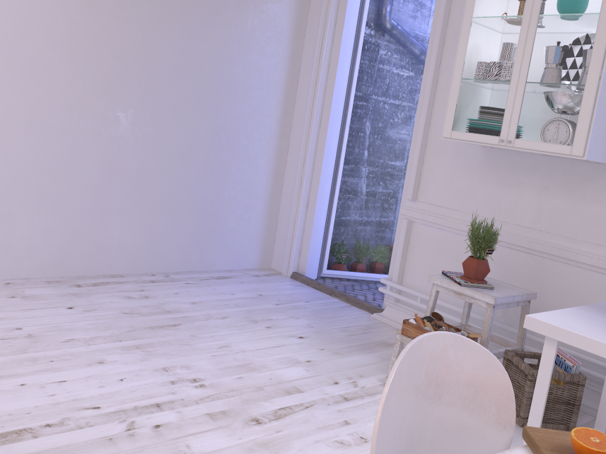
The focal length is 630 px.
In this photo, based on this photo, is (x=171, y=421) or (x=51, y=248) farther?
(x=51, y=248)

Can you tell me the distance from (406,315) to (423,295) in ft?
0.79

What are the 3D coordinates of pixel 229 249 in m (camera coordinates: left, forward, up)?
(0.57, 4.87, -0.17)

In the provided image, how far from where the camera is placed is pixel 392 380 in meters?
1.07

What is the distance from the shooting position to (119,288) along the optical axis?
158 inches

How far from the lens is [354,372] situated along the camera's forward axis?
126 inches

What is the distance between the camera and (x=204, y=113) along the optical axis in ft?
14.7

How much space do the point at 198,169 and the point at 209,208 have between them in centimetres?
32

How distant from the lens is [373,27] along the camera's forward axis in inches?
188

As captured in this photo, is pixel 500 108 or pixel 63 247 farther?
pixel 63 247

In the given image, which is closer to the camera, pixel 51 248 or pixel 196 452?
pixel 196 452

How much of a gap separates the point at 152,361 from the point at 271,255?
2.28 metres

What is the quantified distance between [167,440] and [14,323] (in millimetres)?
1340

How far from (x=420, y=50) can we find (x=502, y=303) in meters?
2.59

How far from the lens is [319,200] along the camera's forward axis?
485 cm

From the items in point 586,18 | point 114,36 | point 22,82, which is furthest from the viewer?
point 114,36

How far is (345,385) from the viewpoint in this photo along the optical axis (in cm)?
302

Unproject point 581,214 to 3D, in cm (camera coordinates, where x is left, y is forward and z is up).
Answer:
(-144, 321, 7)

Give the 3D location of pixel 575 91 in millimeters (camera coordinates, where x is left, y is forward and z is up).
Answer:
(-1251, 2839, 624)

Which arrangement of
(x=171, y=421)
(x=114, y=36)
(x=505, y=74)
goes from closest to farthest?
1. (x=171, y=421)
2. (x=505, y=74)
3. (x=114, y=36)

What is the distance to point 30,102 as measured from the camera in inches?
146

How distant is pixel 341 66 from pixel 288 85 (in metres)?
0.45

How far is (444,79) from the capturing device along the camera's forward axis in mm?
3873
